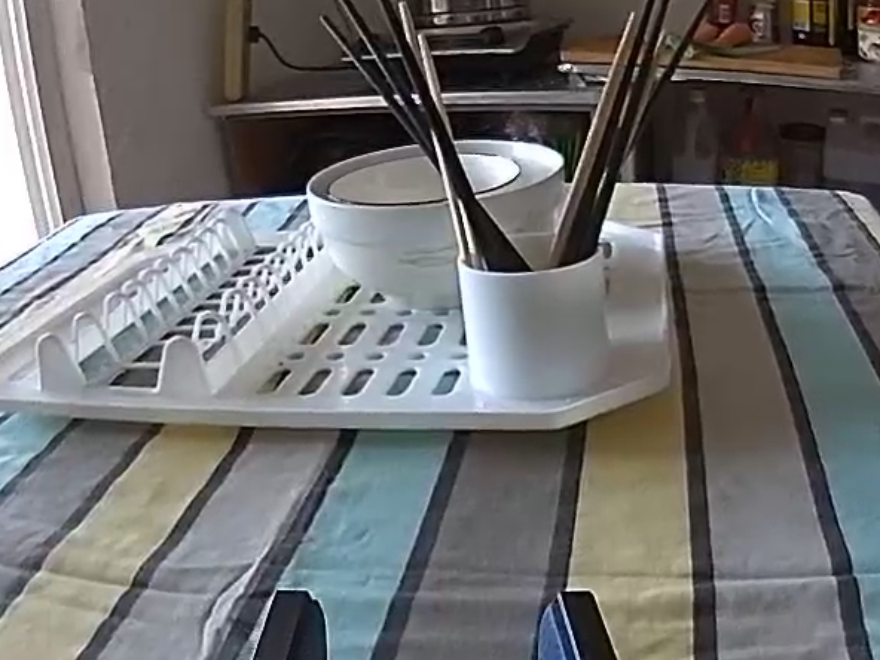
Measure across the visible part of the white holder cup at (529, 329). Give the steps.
Actual size ≈ 6.2 cm
Opposite edges: (466, 336), (605, 322)
Apparent size = √((605 - 466)² + (336 - 322)²) = 140 px
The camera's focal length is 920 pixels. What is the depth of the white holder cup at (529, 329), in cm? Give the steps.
Depth = focal length × actual size / apparent size = 920 × 6.2 / 140 = 40.7 cm
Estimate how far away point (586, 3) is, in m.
1.70
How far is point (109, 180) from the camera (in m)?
1.41
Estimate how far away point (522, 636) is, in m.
0.29
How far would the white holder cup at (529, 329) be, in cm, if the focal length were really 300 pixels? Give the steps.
Depth = focal length × actual size / apparent size = 300 × 6.2 / 140 = 13.3 cm
